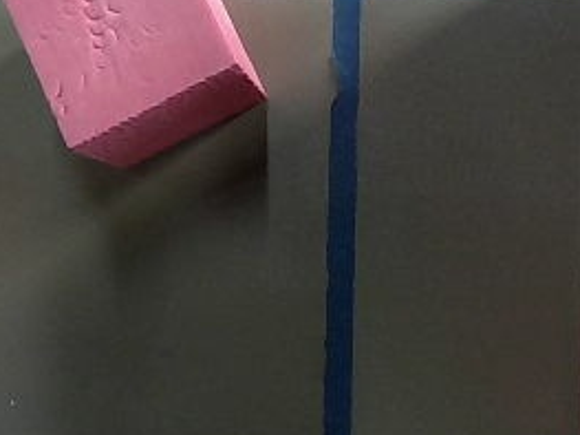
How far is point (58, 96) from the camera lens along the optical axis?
12.68 inches

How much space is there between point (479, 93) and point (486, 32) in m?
0.023

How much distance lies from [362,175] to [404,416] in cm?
8.6

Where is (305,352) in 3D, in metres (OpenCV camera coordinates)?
(0.006, 0.048, 0.364)

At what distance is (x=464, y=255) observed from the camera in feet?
1.176

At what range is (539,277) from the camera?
0.354 meters

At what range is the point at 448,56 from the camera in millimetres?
363

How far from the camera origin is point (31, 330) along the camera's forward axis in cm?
37.9

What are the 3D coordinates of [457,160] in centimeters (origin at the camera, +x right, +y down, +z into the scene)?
(6.0, -2.0, 36.1)

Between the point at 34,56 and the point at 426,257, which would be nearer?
the point at 34,56

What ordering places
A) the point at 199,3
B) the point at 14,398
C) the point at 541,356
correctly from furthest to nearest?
the point at 14,398, the point at 541,356, the point at 199,3

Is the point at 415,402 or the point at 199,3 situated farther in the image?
the point at 415,402

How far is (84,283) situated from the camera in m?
0.377

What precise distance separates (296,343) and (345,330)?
18 mm

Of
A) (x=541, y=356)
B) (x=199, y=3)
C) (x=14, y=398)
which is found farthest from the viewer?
(x=14, y=398)

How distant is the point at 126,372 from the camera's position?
1.223 ft

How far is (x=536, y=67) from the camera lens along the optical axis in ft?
1.177

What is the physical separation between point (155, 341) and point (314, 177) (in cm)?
8.2

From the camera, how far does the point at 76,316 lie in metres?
0.377

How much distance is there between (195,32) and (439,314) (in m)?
0.130

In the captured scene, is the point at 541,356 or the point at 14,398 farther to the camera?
the point at 14,398

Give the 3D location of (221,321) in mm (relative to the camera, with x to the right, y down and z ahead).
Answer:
(-25, 37, 369)

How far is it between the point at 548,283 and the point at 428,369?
0.051m
